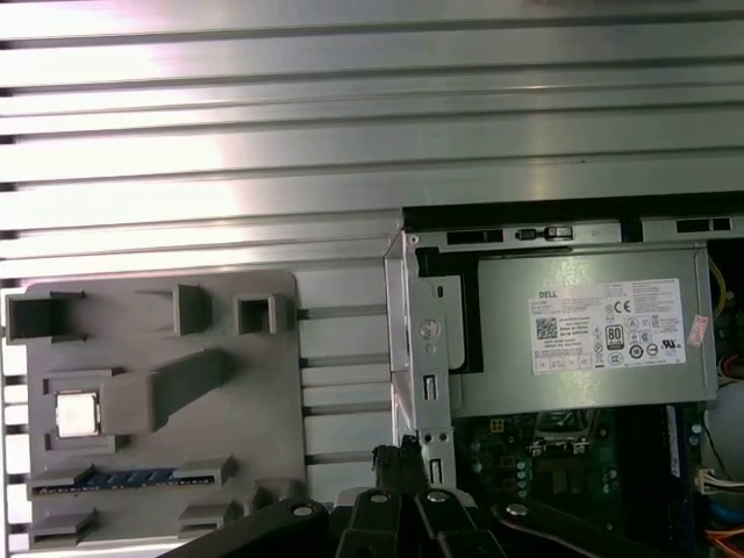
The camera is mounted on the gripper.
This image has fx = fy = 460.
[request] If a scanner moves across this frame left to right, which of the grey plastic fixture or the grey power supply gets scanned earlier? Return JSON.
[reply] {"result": "the grey plastic fixture"}
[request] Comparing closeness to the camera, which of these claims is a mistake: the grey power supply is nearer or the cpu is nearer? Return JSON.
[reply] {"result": "the cpu is nearer"}
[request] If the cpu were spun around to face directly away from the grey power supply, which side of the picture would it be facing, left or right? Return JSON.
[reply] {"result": "left"}
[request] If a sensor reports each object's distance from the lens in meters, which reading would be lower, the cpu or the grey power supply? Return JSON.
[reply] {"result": "the grey power supply"}
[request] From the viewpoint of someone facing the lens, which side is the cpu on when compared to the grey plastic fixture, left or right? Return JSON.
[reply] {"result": "right"}
